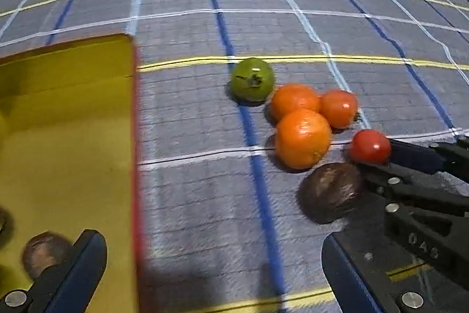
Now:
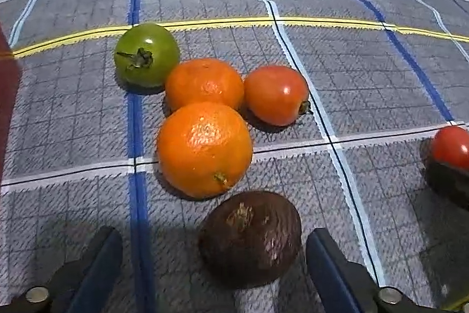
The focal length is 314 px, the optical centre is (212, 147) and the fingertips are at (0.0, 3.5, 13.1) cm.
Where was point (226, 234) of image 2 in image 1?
[322, 184]
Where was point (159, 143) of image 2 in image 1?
[273, 135]
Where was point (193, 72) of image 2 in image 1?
[292, 92]
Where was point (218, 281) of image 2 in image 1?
[313, 219]
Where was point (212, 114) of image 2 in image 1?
[312, 116]
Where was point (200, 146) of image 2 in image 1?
[306, 134]
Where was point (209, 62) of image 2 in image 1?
[299, 86]
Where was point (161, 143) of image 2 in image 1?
[277, 134]
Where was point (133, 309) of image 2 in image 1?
[261, 239]
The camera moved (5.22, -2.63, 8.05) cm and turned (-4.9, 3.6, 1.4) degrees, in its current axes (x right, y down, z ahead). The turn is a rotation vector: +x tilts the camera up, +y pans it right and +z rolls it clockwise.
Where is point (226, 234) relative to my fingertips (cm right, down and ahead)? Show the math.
In image 1: (322, 184)
Lens distortion: small
With the camera's turn undone = (322, 184) rotated by (4.9, -3.6, -1.4) degrees = (300, 154)
Disparity in y = 154 − 234 = -80 px
Pixels from centre = 154 − 147 = 7 px
Depth = (focal length × move down − pixels from centre × move ahead) ÷ disparity = (314 × (-2.63) − 7 × 8.05) ÷ (-80) = (-825.82 − 56.35) ÷ (-80) = -882.17 ÷ (-80) = 11.0 cm
Right of the camera = (x − centre x) × depth ÷ focal length = (226 − 212) × 11.0 ÷ 314 = 0.5 cm
Down from the camera = (y − centre y) × depth ÷ focal length = (234 − 147) × 11.0 ÷ 314 = 3.0 cm
Offset = (right, down, depth) − fingertips = (0.5, 3.0, 11.0) − (0.0, 3.5, 13.1) = (0.5, -0.5, -2.1) cm
Between the fingers? yes
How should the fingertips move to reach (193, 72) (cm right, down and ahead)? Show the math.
In image 1: (292, 92)
Lens distortion: small
With the camera's turn undone = (292, 92) rotated by (4.9, -3.6, -1.4) degrees = (271, 63)
Disparity in x = 271 − 193 = 78 px
Pixels from centre = 271 − 212 = 59 px
Depth = (focal length × move right − pixels from centre × move ahead) ÷ disparity = (314 × 5.22 − 59 × 8.05) ÷ 78 = (1639.08 − 474.95) ÷ 78 = 1164.13 ÷ 78 = 14.9 cm
Right of the camera = (x − centre x) × depth ÷ focal length = (193 − 212) × 14.9 ÷ 314 = -0.9 cm
Down from the camera = (y − centre y) × depth ÷ focal length = (72 − 147) × 14.9 ÷ 314 = -3.6 cm
Offset = (right, down, depth) − fingertips = (-0.9, -3.6, 14.9) − (0.0, 3.5, 13.1) = (-0.9, -7.1, 1.8) cm
Between the fingers? no
